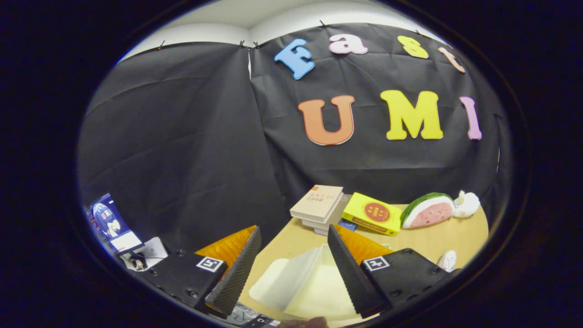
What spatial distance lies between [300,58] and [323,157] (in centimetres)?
80.5

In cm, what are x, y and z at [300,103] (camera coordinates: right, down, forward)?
(2.9, -46.2, 84.9)

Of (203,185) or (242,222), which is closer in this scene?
(203,185)

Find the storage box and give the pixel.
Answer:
[296, 284]

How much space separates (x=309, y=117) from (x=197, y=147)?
0.664m

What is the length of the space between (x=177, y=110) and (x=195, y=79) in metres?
0.248

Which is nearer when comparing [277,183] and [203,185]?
[203,185]

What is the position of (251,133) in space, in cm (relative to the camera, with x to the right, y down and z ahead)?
(-27.4, -23.8, 85.5)

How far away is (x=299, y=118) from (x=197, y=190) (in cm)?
76.1

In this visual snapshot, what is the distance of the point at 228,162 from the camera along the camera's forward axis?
2.463 feet

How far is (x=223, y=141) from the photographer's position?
0.726 metres

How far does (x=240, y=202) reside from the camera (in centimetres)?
79.7

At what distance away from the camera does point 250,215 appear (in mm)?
840

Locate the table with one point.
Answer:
[437,239]

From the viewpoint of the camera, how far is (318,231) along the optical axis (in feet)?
1.860

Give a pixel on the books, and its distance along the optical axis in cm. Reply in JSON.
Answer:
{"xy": [319, 202], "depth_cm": 62.1}

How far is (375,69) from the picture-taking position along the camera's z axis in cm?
55.8

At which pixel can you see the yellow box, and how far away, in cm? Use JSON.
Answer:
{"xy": [373, 213], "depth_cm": 51.9}

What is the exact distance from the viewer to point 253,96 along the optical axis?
0.863 metres

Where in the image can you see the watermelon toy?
(428, 210)

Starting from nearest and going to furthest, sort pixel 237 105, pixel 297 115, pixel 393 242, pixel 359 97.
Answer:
1. pixel 393 242
2. pixel 359 97
3. pixel 237 105
4. pixel 297 115

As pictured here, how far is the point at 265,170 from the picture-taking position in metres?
0.931
